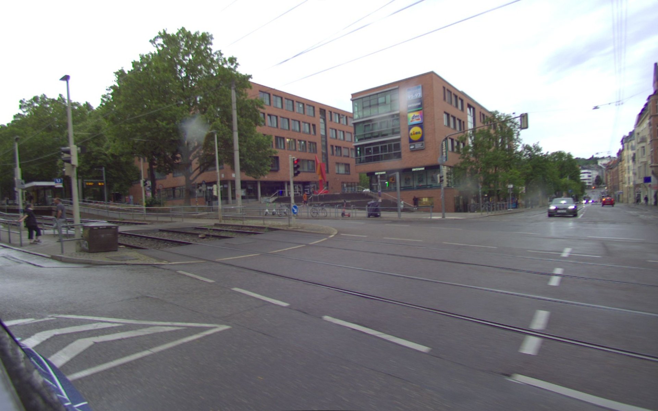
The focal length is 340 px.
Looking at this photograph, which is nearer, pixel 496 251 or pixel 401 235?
pixel 496 251

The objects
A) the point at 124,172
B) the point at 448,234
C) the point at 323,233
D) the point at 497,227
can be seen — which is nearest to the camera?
the point at 448,234

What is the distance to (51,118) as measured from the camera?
5366cm

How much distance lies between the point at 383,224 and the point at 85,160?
46.9 metres

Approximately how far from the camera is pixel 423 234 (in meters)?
12.9

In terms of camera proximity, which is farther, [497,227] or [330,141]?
[330,141]

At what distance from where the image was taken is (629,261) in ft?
22.9

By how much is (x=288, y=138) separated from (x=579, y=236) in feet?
164

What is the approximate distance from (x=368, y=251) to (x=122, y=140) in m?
30.2

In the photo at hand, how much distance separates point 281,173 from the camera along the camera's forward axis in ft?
182

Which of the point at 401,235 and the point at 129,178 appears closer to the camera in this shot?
the point at 401,235

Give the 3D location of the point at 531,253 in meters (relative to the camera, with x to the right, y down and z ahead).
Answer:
(4.86, 1.13, 8.03)

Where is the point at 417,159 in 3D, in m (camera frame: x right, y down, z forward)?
(11.99, -5.55, 43.82)

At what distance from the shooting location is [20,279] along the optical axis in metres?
6.75

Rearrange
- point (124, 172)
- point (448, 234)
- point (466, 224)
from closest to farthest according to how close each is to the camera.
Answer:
1. point (448, 234)
2. point (466, 224)
3. point (124, 172)

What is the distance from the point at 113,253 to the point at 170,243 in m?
4.03

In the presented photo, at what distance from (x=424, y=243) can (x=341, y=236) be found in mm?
3188

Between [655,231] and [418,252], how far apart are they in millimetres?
10697

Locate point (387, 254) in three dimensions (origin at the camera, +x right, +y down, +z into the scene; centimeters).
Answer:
(161, 122, 863)

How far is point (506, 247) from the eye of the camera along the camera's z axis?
8.89 metres

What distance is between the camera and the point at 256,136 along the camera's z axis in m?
34.3

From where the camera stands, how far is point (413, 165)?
4419 cm

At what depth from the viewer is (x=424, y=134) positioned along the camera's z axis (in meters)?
43.1
